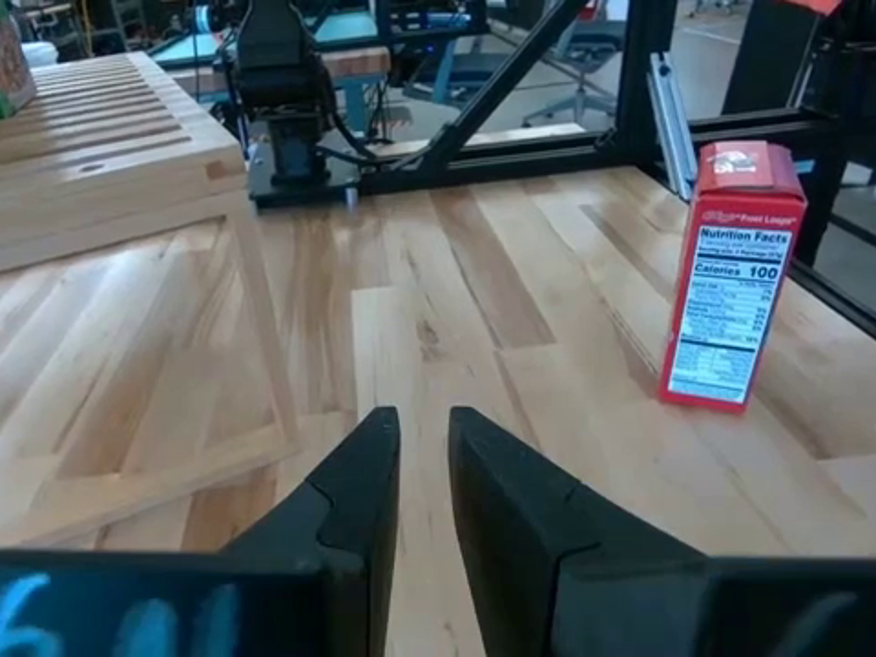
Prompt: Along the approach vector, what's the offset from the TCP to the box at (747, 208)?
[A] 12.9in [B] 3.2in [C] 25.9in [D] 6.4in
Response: D

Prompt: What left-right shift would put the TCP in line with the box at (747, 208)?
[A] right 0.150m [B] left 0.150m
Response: A

